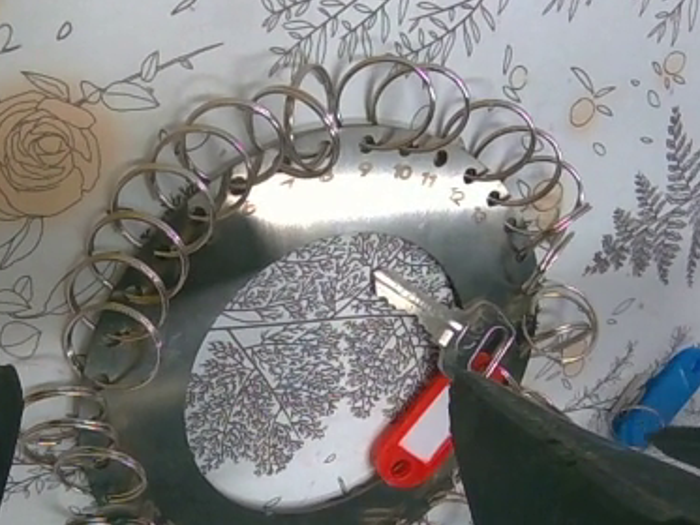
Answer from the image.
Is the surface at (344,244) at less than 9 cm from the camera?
No
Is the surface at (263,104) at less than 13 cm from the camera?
No
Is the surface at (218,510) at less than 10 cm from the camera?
No
